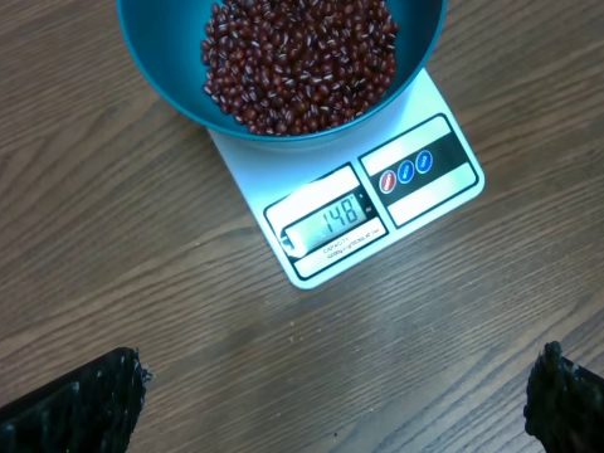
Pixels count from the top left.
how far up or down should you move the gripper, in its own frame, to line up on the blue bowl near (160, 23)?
up by 0.075 metres
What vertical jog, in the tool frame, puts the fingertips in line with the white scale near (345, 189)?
down by 0.026 metres
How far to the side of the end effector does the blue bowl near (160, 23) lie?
left by 0.102 metres
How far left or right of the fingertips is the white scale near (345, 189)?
right by 0.002 metres
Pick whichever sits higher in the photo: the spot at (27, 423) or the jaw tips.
the jaw tips
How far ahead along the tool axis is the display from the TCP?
0.182 metres
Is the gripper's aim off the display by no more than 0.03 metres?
no
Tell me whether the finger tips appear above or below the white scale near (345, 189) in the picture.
below
